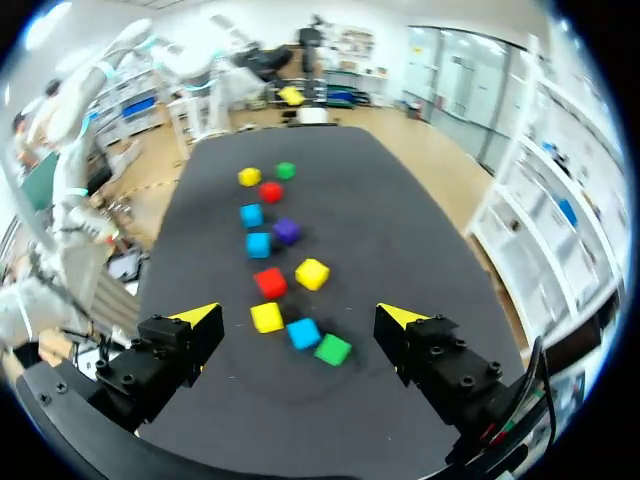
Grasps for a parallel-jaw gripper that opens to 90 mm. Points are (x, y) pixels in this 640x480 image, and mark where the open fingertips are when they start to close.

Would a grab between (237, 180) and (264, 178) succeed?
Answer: Yes

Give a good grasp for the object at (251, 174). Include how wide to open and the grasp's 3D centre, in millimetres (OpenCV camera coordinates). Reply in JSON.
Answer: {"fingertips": [[235, 181], [266, 179]], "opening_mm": 78, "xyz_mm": [-136, -129, 492]}

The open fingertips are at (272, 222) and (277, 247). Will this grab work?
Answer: No

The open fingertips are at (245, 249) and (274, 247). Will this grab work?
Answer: Yes

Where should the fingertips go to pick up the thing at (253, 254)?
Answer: [[244, 250], [275, 249]]

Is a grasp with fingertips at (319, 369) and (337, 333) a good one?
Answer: Yes

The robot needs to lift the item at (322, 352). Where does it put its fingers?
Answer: [[330, 326], [332, 379]]

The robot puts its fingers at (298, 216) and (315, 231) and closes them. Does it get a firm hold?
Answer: No

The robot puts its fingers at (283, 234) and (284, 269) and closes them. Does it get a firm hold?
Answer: No

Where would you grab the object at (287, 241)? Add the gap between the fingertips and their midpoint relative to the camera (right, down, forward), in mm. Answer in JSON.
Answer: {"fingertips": [[273, 230], [290, 247]], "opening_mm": 50, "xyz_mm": [-44, 9, 374]}

